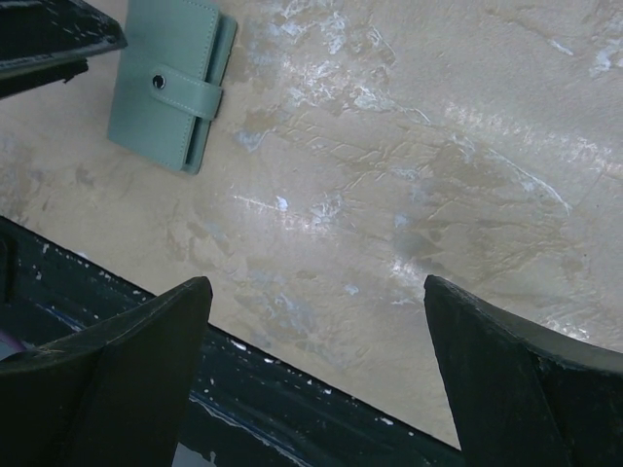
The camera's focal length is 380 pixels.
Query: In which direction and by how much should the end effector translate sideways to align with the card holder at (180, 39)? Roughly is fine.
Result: left by 8 centimeters
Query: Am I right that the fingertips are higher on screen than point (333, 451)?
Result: yes
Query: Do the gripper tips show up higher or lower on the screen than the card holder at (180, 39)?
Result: lower
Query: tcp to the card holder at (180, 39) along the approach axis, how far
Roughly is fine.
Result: 16 centimeters
